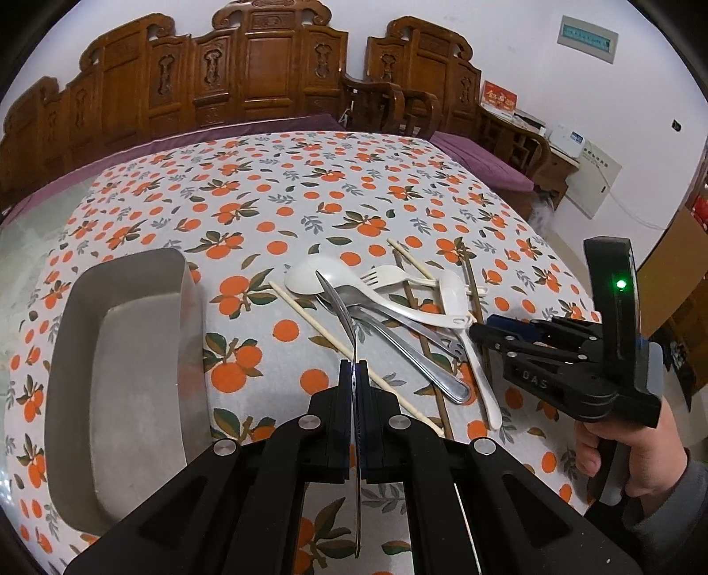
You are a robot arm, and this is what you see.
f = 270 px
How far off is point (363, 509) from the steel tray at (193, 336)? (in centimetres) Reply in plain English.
The actual distance between the steel tray at (193, 336) and point (363, 509) is close to 16.5 centimetres.
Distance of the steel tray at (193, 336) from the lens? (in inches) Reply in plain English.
In this image, the depth of the steel tray at (193, 336) is roughly 6.6 inches.
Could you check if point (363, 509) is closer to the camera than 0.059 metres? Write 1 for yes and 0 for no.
0
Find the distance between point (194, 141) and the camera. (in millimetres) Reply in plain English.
Along the camera's viewing axis, point (194, 141) is 745 millimetres out.
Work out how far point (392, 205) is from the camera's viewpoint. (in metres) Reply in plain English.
Relative to the camera, point (392, 205) sits at a depth of 0.363 metres.
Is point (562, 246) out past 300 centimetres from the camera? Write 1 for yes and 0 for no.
0
